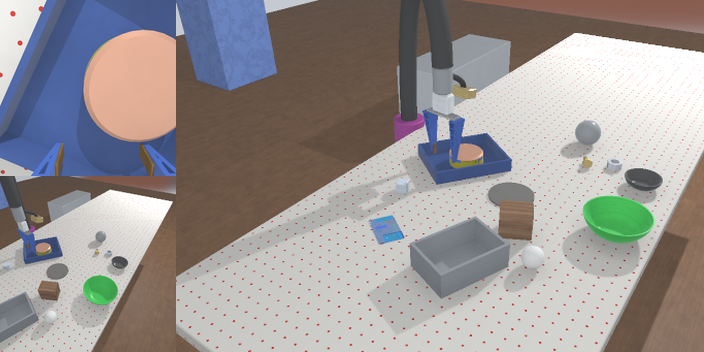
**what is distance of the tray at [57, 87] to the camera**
6.3 inches

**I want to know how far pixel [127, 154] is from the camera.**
6.9 inches

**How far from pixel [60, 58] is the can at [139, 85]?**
2.9 inches

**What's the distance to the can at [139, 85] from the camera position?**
4.9 inches

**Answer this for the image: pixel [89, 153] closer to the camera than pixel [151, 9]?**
no

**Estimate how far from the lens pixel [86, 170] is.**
6.7 inches

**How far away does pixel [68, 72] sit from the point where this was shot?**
6.2 inches

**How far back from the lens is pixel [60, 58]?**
6.1 inches

